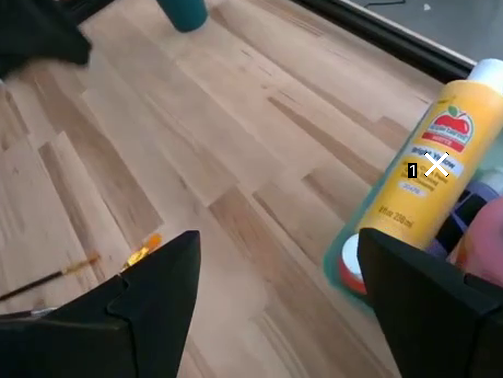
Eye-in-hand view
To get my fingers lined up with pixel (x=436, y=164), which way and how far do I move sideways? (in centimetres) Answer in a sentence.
It's 11.5 centimetres to the right.

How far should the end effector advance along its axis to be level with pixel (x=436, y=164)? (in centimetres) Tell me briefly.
Around 13.3 centimetres forward.

